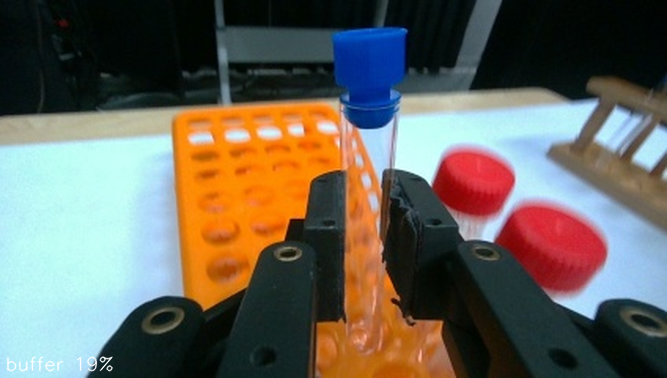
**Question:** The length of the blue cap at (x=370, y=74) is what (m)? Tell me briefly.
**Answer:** I'd say 0.018 m.

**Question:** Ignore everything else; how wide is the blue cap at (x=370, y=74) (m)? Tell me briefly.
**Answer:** Best guess: 0.013 m.

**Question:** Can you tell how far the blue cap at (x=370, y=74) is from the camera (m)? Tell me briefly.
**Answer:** Estimated at 0.064 m.

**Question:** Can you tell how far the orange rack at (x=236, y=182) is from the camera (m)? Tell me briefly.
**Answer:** The orange rack at (x=236, y=182) sits about 0.194 m away.

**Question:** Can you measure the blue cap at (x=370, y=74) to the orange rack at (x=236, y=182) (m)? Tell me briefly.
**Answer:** Around 0.145 m.

